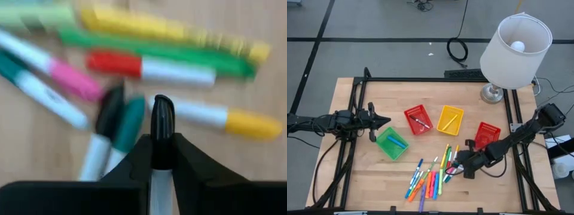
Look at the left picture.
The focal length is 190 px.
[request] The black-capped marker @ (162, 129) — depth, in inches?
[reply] roughly 3.4 inches
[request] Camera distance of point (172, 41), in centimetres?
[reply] roughly 13.6 centimetres
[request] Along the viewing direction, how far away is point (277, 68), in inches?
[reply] roughly 5.7 inches
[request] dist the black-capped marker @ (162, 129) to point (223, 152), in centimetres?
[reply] roughly 6.8 centimetres
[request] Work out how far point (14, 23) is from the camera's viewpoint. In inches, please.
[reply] roughly 5.0 inches
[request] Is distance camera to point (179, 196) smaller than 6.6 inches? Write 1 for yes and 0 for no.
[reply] 1
